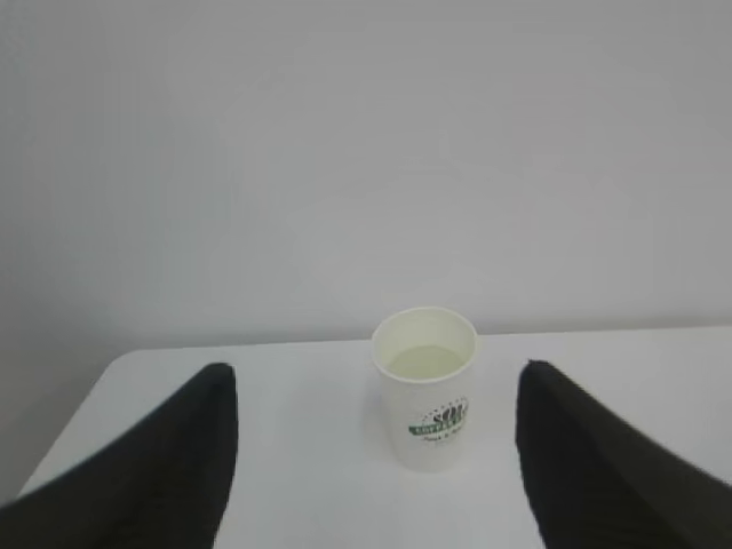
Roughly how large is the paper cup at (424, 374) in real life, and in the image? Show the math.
Actual size ≈ 12.8 cm
Endpoints: (424, 308), (424, 470)
Apparent size = 470 − 308 = 162 px
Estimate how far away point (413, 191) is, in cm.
52.5
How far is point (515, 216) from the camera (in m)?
0.534
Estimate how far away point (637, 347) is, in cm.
54.9
